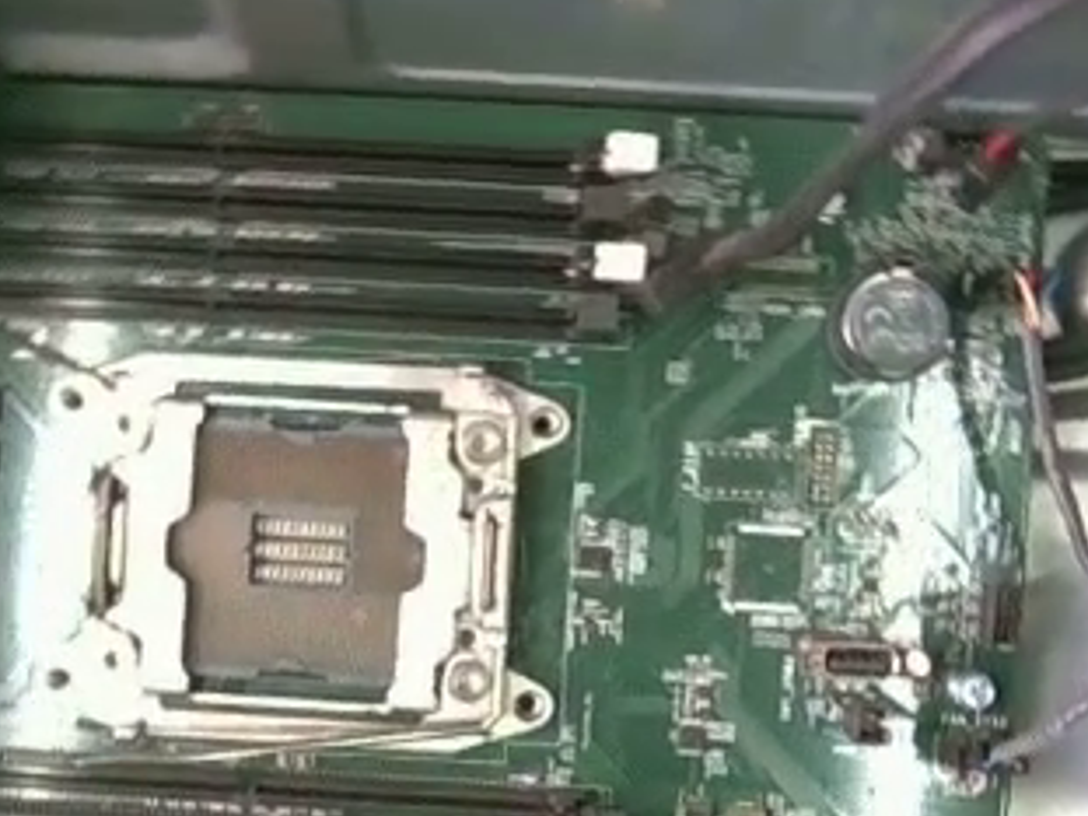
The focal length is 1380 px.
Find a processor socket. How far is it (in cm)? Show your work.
Pixel: (299, 586)
Endpoints: (293, 743), (313, 362)
Span in pixels = sqrt((313 - 293)^2 + (743 - 362)^2) = 382 px
True span: about 7.6 cm
Depth = focal length * true span / span in pixels = 1380 * 7.6 / 382 = 27.5 cm
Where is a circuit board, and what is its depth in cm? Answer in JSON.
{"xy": [592, 614], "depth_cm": 27.6}
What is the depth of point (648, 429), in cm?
27.5
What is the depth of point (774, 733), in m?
0.274
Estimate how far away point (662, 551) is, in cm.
27.5
